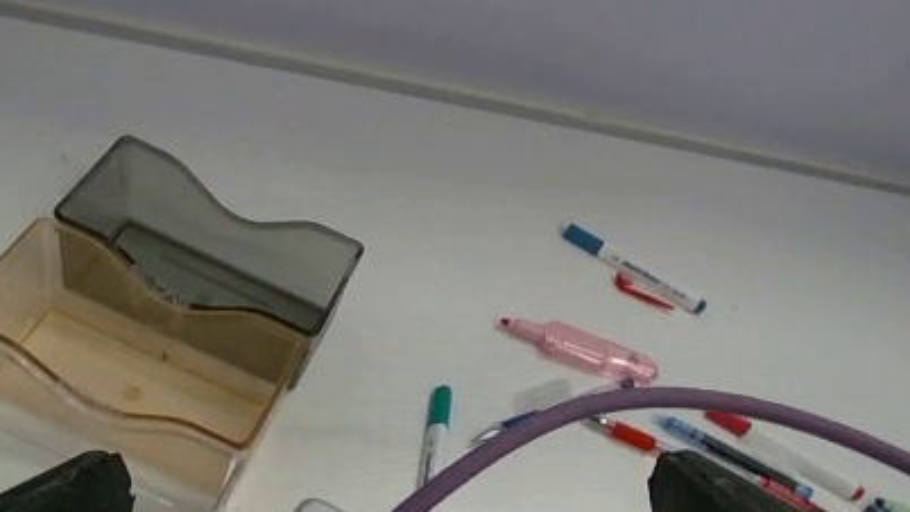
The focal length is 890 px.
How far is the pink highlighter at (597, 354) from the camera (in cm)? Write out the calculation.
Real span: about 11.7 cm
Edge pixels: (498, 321), (655, 374)
Span in the image = sqrt((655 - 498)^2 + (374 - 321)^2) = 166 px
Depth = focal length * real span / span in the image = 890 * 11.7 / 166 = 62.7 cm
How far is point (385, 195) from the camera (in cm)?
64.9
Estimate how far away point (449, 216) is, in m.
0.66
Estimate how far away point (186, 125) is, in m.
0.63
